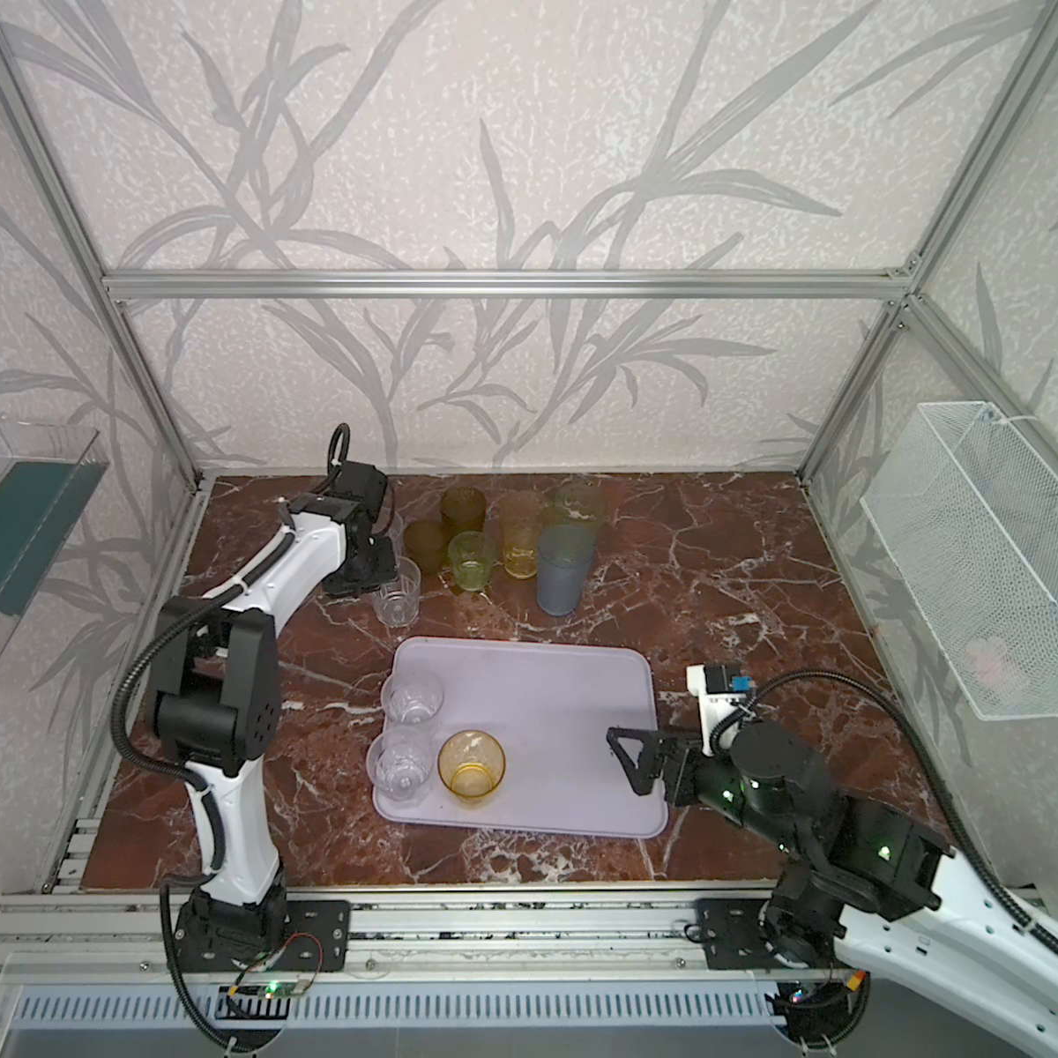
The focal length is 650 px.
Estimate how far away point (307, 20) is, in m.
0.74
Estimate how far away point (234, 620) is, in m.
0.54
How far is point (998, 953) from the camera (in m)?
0.49
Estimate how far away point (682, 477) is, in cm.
123.9
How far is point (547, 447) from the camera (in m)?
1.25
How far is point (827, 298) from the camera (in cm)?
101.7
